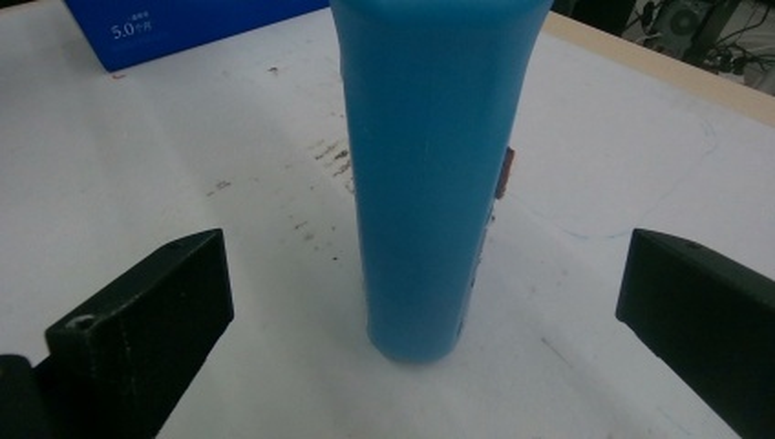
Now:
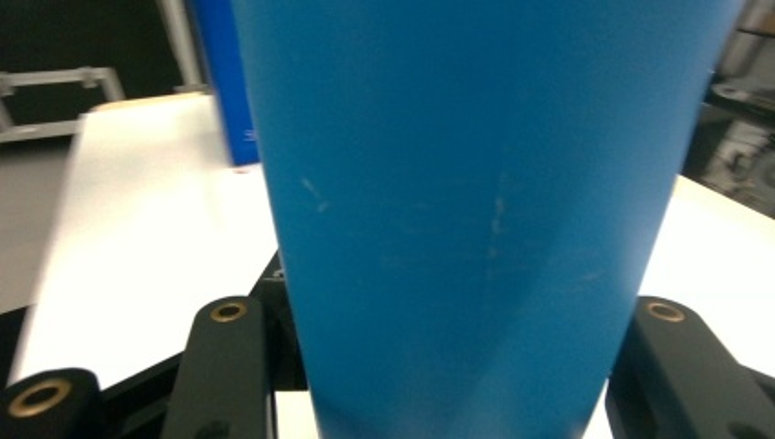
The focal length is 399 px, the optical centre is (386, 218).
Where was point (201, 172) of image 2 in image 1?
[73, 84]
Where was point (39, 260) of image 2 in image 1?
out of view
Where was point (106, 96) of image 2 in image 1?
out of view
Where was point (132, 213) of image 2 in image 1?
out of view
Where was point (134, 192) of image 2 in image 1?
out of view
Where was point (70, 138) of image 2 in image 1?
out of view
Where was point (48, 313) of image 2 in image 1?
out of view
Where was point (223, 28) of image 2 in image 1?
out of view
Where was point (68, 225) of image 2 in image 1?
out of view
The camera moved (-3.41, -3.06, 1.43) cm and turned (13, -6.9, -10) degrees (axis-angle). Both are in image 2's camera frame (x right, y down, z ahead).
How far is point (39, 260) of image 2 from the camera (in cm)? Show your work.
In image 1: out of view, so can't triangulate
Depth by eye ≈ 121.8 cm
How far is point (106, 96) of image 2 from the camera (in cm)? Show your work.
In image 1: out of view, so can't triangulate
Depth by eye ≈ 178.7 cm
